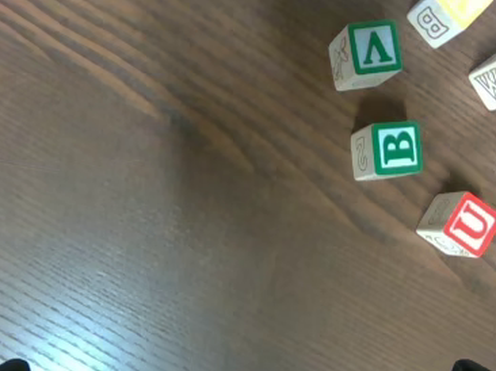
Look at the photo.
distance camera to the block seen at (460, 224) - 261 mm.
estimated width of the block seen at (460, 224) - 42 mm.
